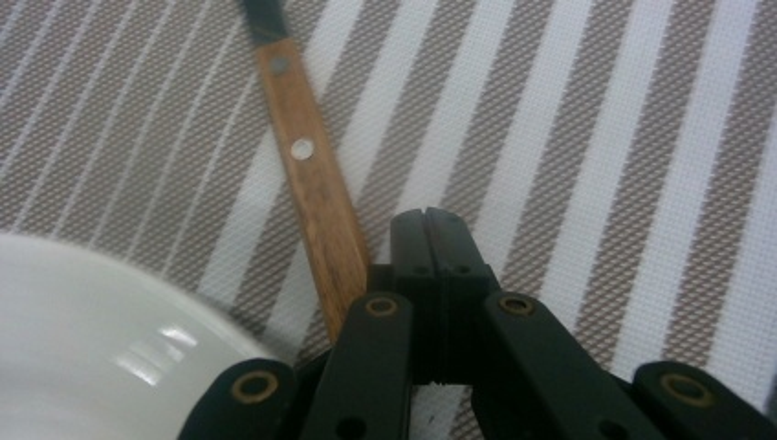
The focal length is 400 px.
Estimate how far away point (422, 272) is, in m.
0.08
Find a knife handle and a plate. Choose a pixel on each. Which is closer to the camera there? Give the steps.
Knife handle: at (306, 173), depth ≈ 10.7 cm
Plate: at (83, 310), depth ≈ 8.2 cm
Depths: 8.2 < 10.7
Closer: plate
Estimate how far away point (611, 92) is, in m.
0.12
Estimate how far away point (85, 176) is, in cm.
12.2
